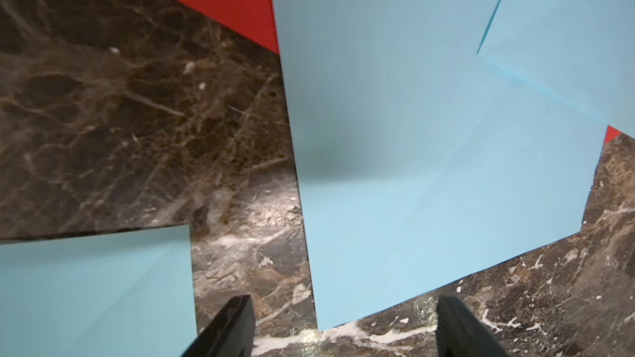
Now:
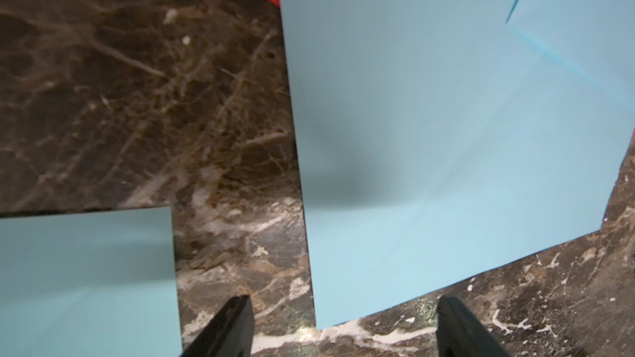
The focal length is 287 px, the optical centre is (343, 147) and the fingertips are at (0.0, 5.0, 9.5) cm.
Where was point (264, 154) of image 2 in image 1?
[268, 177]
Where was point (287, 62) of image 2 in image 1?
[286, 99]
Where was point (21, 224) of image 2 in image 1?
[63, 244]
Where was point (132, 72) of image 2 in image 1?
[158, 114]
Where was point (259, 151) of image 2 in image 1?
[264, 174]
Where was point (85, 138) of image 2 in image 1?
[118, 170]
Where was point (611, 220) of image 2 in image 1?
[590, 223]
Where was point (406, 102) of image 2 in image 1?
[391, 125]
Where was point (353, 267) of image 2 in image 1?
[350, 273]
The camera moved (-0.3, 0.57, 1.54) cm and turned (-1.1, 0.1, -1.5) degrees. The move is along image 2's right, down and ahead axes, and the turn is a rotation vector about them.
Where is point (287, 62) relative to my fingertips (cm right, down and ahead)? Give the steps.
Same point in image 1: (286, 99)
Lens distortion: small
With the camera's turn undone = (286, 99) rotated by (1.1, -0.1, 1.5) degrees = (287, 92)
Parallax in y = 92 - 62 = 30 px
Pixels from centre = 92 - 147 = -55 px
Depth = (focal length × move down - pixels from centre × move ahead) / parallax = (287 × 0.57 - (-55) × 1.54) / 30 = (163.59 - (-84.7)) / 30 = 248.29 / 30 = 8.3 cm
Right of the camera ≈ -1.6 cm
Down from the camera ≈ -2.3 cm
From the fingertips = (right, down, depth) - fingertips = (-1.6, -2.3, 8.3) - (0.0, 5.0, 9.5) = (-1.6, -7.3, -1.2) cm
If I closed now, would that point be between the fingertips? no
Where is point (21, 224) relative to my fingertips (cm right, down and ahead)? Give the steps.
Same point in image 1: (63, 244)
Lens distortion: small
With the camera's turn undone = (63, 244) rotated by (1.1, -0.1, 1.5) degrees = (61, 231)
Parallax in x = 61 - 21 = 40 px
Pixels from centre = 61 - 343 = -282 px
Depth = (focal length × move right - pixels from centre × move ahead) / parallax = (287 × (-0.3) - (-282) × 1.54) / 40 = (-86.1 - (-434.28)) / 40 = 348.18 / 40 = 8.7 cm
Right of the camera = (x - centre x) × depth / focal length = (21 - 343) × 8.7 / 287 = -9.8 cm
Down from the camera = (y - centre y) × depth / focal length = (224 - 147) × 8.7 / 287 = 2.3 cm
From the fingertips = (right, down, depth) - fingertips = (-9.8, 2.3, 8.7) - (0.0, 5.0, 9.5) = (-9.8, -2.7, -0.8) cm
If I closed now, would that point be between the fingertips? no
